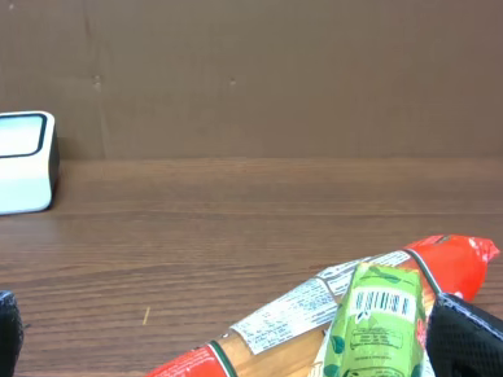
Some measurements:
Question: How far are the pincers' tips from the green packet (meters)?
Answer: 0.159 metres.

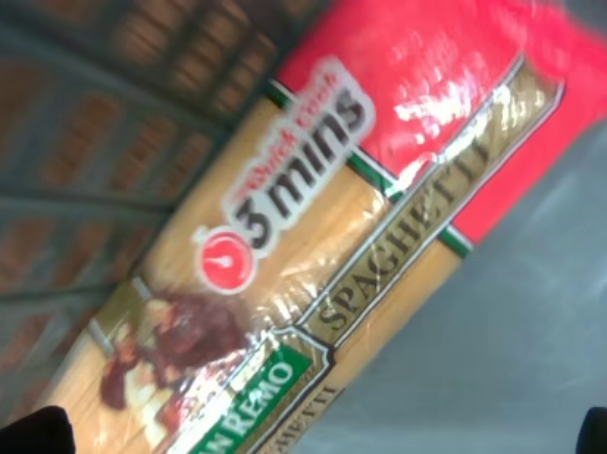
Question: How far are the pincers' tips from the packet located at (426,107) (meters)?
Answer: 0.095 metres.

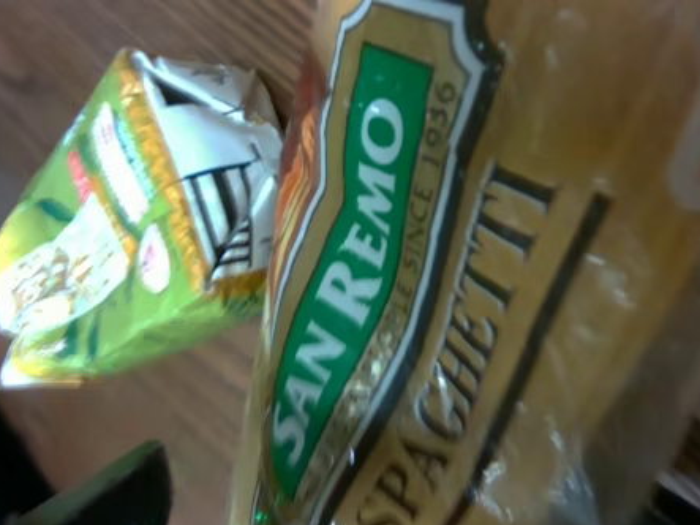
Question: How far are the pincers' tips from the green packet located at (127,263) (meters)?
Answer: 0.075 metres.

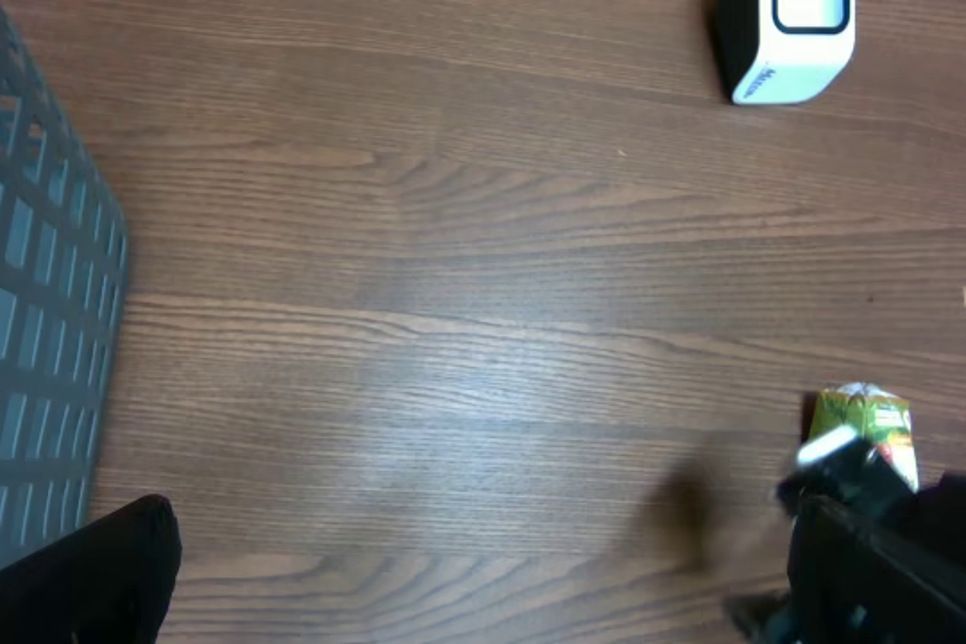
Question: How far are the pincers' tips from the green packet (meters)?
Answer: 0.438 metres.

